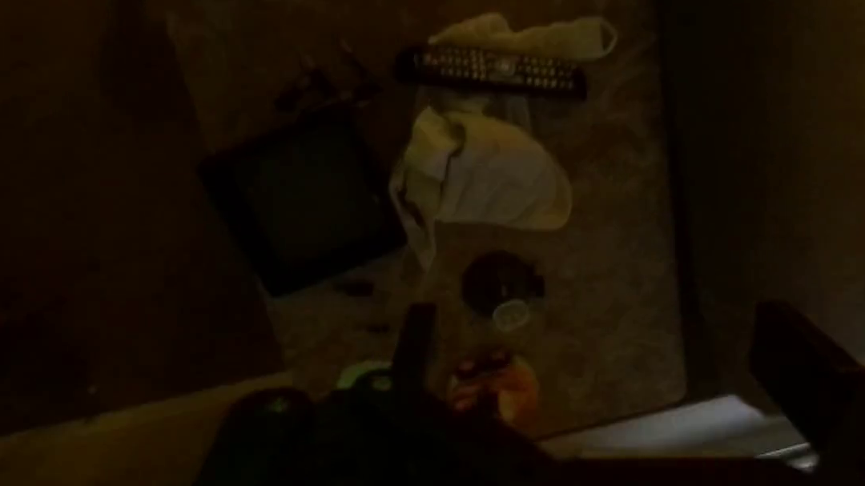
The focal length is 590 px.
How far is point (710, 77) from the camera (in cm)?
58.1
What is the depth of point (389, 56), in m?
0.638
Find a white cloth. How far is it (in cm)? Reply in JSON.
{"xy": [501, 172], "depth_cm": 65.2}
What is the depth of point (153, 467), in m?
1.098
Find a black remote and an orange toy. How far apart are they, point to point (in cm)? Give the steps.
Black remote: pixel (492, 71), depth ≈ 61.3 cm
Orange toy: pixel (508, 387), depth ≈ 74.6 cm
Difference across the image ≈ 36.2 cm
Depth difference = 74.6 − 61.3 = 13.3 cm
Distance = √(difference across the image² + depth difference²) = √(36.2² + 13.3²) = 38.6 cm
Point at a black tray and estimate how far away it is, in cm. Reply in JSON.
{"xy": [307, 204], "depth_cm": 69.2}
